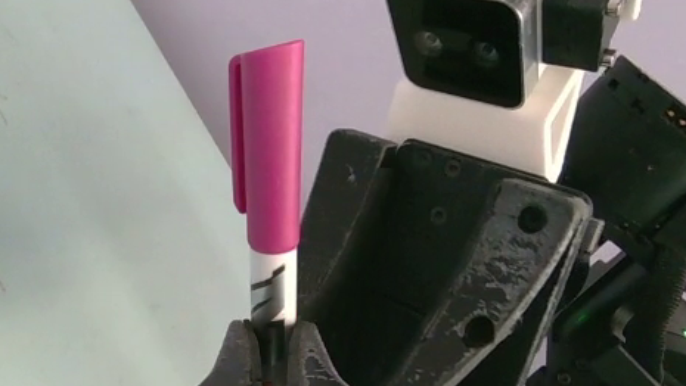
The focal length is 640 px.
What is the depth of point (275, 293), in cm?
13.5
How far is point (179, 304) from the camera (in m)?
0.510
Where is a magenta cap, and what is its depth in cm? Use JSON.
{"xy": [267, 69], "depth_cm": 11.7}
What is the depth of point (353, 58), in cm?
64.2
